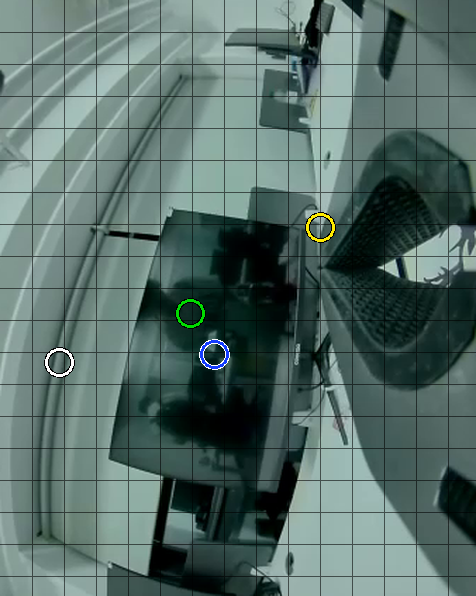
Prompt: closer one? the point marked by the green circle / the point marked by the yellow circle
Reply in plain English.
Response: The point marked by the green circle is closer to the camera.

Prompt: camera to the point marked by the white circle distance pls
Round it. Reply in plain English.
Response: The depth is 0.76 m.

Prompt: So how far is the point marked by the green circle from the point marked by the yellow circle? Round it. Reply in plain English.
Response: About 0.48 m apart.

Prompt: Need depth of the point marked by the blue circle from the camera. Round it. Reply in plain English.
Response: Maybe 0.43 m.

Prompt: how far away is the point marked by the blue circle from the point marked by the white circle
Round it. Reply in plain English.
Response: roughly 0.84 m

